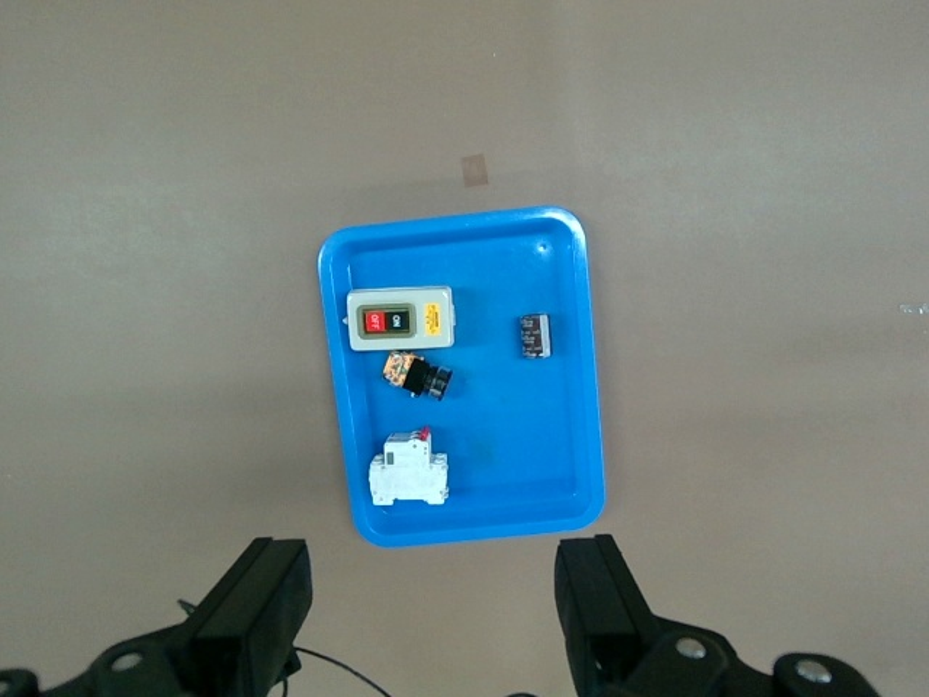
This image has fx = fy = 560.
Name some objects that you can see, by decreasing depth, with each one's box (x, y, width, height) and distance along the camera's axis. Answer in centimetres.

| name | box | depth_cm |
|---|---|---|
| blue plastic tray | [318, 208, 287, 339] | 59.6 |
| white circuit breaker | [369, 427, 80, 78] | 56.8 |
| white circuit breaker | [345, 286, 111, 65] | 52.9 |

